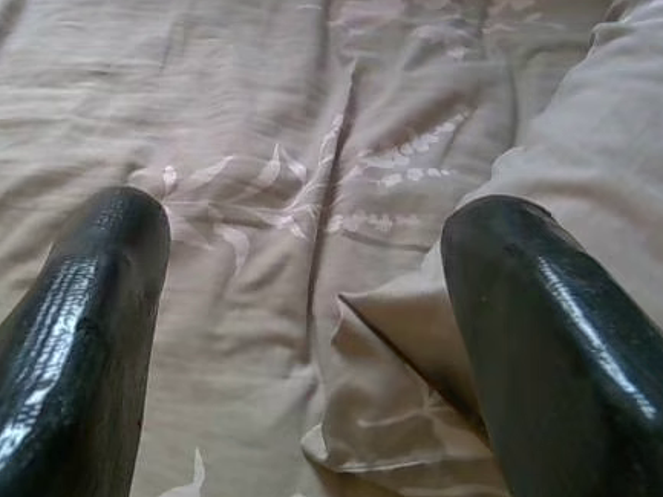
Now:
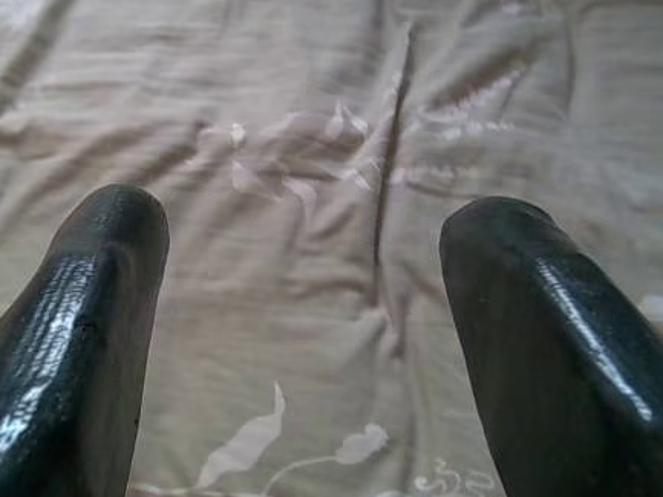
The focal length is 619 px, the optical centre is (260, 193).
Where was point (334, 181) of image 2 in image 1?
[268, 228]
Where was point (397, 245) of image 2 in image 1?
[331, 298]
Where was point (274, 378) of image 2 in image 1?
[195, 443]
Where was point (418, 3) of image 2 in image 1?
[363, 45]
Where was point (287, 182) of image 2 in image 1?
[219, 229]
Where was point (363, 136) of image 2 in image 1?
[301, 182]
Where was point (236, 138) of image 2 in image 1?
[168, 181]
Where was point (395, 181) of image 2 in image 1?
[332, 229]
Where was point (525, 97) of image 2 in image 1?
[468, 142]
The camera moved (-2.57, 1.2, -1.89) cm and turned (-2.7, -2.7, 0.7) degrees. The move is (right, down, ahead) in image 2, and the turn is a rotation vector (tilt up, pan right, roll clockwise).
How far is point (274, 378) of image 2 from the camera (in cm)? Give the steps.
In image 1: (195, 443)
Lens distortion: small
Corrected for the turn = (195, 443) rotated by (2.7, 2.7, -0.7) degrees = (228, 409)
Shift in x = 228 - 274 = -46 px
Pixels from centre = 228 - 260 = -32 px
Depth = (focal length × move right - pixels from centre × move ahead) / shift = (619 × (-2.57) - (-32) × (-1.89)) / (-46) = (-1590.83 - 60.48) / (-46) = -1651.31 / (-46) = 35.9 cm
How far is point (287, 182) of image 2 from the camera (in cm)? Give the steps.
In image 1: (219, 229)
Lens distortion: small
Corrected for the turn = (219, 229) rotated by (2.7, 2.7, -0.7) degrees = (249, 200)
Shift in x = 249 - 287 = -38 px
Pixels from centre = 249 - 260 = -11 px
Depth = (focal length × move right - pixels from centre × move ahead) / shift = (619 × (-2.57) - (-11) × (-1.89)) / (-38) = (-1590.83 - 20.79) / (-38) = -1611.62 / (-38) = 42.4 cm
